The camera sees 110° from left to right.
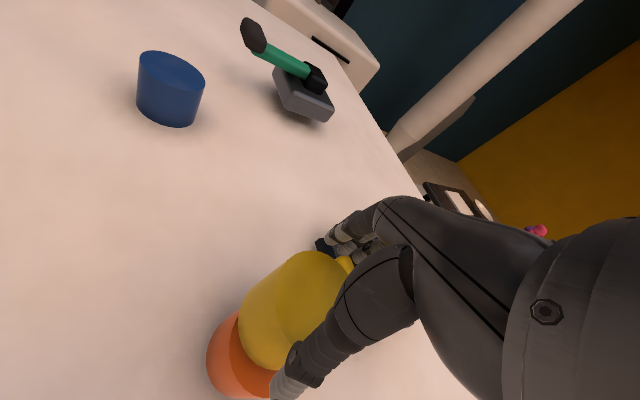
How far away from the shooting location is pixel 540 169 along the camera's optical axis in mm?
4250

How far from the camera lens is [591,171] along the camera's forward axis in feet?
12.420

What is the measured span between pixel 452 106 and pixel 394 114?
117.0 cm

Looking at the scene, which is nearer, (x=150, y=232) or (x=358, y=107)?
(x=150, y=232)

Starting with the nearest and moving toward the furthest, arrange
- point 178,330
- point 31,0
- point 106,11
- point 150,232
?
point 178,330 → point 150,232 → point 31,0 → point 106,11

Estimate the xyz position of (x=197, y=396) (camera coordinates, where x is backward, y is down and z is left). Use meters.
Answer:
(-0.176, 0.153, 0.095)

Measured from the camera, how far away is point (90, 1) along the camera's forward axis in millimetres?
338

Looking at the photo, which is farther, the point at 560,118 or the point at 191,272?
the point at 560,118

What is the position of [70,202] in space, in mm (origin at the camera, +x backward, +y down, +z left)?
(-195, 2, 216)

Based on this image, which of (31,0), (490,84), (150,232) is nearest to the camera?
(150,232)

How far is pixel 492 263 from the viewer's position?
0.051m

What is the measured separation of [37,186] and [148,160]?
0.086 meters

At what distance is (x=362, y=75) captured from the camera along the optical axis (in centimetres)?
156.6

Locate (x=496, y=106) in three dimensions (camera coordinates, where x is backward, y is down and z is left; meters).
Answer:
(-3.795, -1.573, -2.969)

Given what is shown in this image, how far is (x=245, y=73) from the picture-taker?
48.8 centimetres

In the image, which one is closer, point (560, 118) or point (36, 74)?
point (36, 74)

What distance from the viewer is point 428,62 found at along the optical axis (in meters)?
2.534

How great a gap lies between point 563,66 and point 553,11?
9.838 feet

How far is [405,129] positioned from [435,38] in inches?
40.16

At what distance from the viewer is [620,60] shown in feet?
11.866

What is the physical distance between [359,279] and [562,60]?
5231 millimetres

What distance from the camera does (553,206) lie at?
409.9 centimetres

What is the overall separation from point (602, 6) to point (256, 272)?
4.819 m
